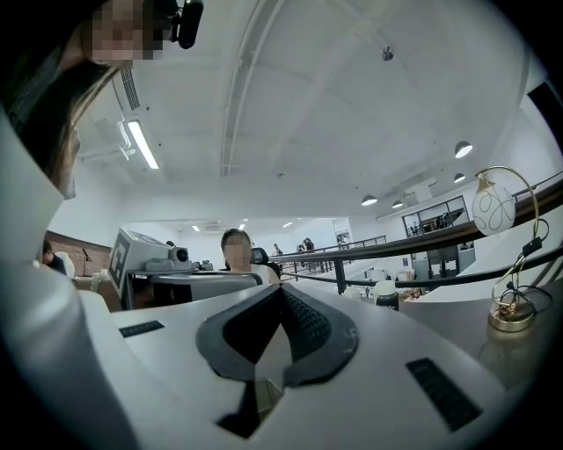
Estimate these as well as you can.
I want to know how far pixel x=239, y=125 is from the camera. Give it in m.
2.219m
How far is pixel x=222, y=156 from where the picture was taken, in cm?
280.2cm
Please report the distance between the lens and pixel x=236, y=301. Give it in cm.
7.6cm
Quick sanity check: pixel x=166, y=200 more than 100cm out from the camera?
yep
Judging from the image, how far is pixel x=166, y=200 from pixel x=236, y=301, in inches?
172.5in
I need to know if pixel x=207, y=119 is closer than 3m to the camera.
yep
